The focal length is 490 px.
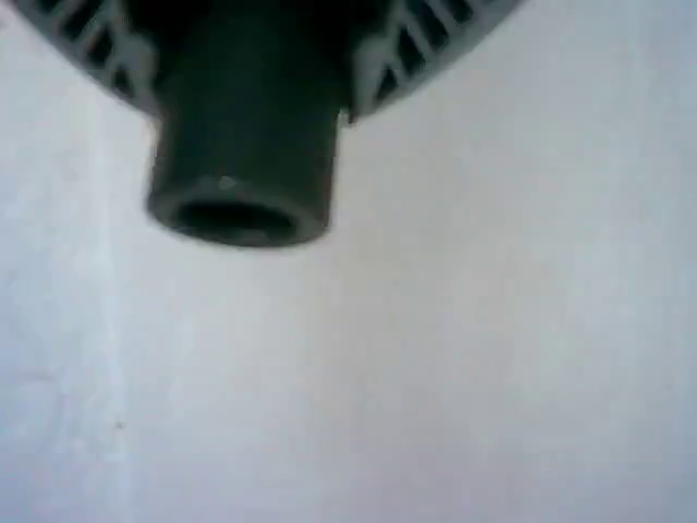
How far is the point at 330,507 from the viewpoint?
0.252 meters

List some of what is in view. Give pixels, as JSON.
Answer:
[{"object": "sleeve", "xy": [241, 175]}]

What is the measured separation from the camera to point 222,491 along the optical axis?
10.51 inches
